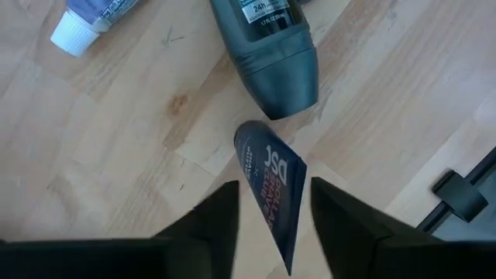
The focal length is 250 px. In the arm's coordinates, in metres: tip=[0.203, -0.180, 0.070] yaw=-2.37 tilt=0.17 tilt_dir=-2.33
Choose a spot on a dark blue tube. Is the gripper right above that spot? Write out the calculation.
Dark blue tube: pixel (266, 174)
Going straight down, the gripper lands at: (273, 185)
Error right in the image ≈ -0.002 m
Error up in the image ≈ 0.004 m
Image right, in the arm's axes = (cos(yaw), sin(yaw)) = (cos(-2.37), sin(-2.37)) = (-0.717, -0.697)
Image up, in the arm's axes = (-sin(yaw), cos(yaw)) = (0.697, -0.717)
Move = error right · image right + error up · image up = -0.002 · (-0.717, -0.697) + 0.004 · (0.697, -0.717) = (0.004, -0.001) m
Goal = tip + move = (0.203, -0.180) + (0.004, -0.001) = (0.207, -0.181) m
Distance to move = √(0.004² + (-0.001)²) = 0.004 m
Lined up (within 0.02 m)? 0.004 < 0.02, so yes
